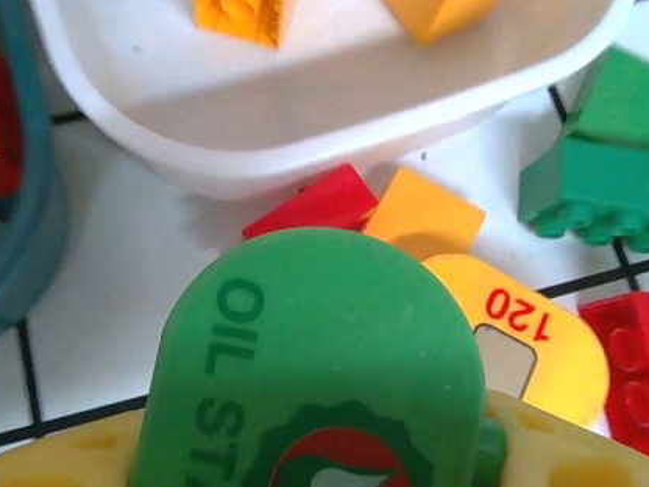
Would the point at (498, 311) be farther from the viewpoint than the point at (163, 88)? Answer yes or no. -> No
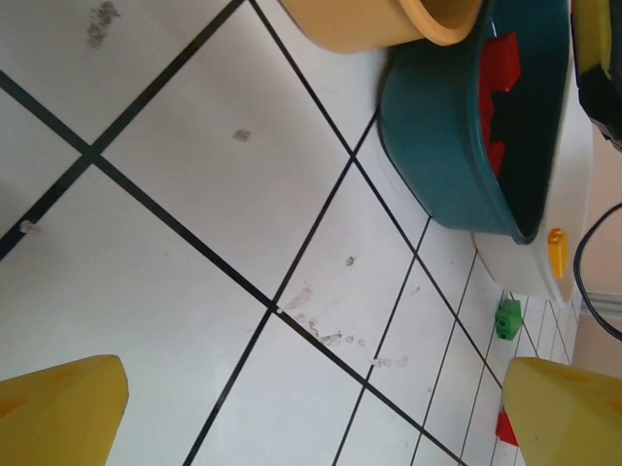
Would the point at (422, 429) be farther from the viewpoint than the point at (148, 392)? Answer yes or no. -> Yes
